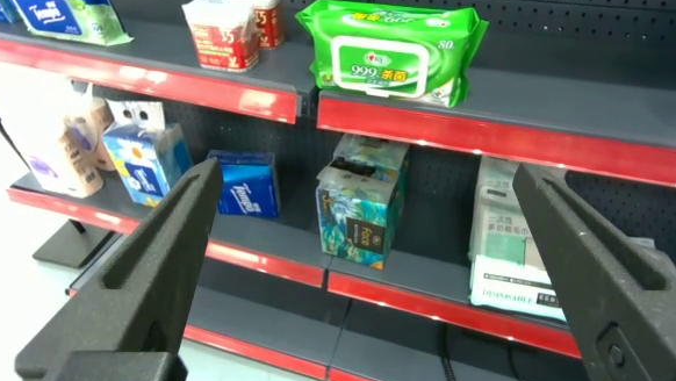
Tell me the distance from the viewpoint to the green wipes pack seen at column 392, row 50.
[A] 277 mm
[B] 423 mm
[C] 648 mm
[B] 423 mm

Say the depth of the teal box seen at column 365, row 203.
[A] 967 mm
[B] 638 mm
[B] 638 mm

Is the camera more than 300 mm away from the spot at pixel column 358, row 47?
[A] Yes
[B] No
[A] Yes

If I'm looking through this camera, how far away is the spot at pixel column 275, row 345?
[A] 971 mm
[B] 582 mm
[A] 971 mm

